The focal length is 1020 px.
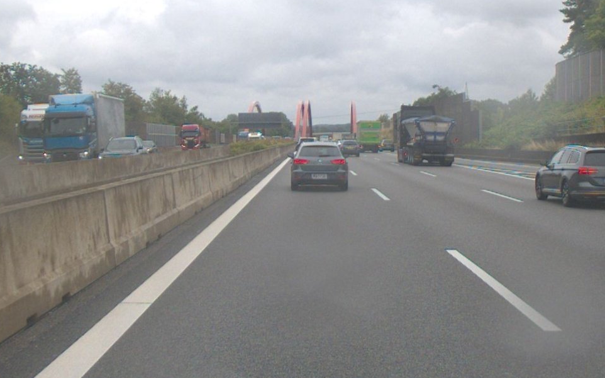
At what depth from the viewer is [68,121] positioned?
56149 millimetres

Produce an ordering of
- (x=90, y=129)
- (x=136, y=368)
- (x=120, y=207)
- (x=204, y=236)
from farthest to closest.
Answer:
(x=90, y=129) → (x=204, y=236) → (x=120, y=207) → (x=136, y=368)

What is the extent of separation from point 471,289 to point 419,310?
5.08 ft

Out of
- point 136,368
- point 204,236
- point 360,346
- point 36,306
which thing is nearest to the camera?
point 136,368

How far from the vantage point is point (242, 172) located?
34.0m

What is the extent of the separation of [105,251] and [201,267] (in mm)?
1105

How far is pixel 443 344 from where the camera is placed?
758cm

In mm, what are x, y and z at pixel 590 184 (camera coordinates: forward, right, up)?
(22722, 6502, 100)

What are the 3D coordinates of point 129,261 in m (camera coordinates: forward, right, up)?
(12.51, -2.11, -0.84)

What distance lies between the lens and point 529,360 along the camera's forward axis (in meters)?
7.07

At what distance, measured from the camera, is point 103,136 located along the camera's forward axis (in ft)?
186

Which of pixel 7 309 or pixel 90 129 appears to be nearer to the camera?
pixel 7 309

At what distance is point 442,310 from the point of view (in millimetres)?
9148

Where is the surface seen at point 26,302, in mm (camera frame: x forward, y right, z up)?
(8259, -2210, -865)

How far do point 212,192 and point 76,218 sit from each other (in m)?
13.2

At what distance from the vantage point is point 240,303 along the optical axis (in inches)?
368

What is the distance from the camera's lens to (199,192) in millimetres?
21305

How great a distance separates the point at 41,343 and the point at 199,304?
2091 millimetres

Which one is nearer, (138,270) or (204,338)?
(204,338)

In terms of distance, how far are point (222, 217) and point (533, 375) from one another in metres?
13.2

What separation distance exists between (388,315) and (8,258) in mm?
3218

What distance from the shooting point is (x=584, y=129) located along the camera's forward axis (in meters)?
72.7

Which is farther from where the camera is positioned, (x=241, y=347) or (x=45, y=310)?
(x=45, y=310)
